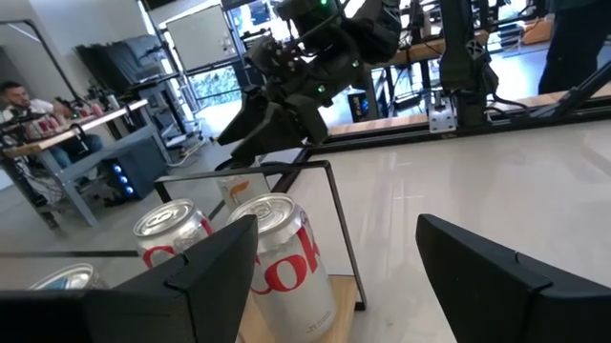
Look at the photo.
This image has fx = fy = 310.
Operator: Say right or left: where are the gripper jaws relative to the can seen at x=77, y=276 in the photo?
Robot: right
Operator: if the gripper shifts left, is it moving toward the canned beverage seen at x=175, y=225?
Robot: yes
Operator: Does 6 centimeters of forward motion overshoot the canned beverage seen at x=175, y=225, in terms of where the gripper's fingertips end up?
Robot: no
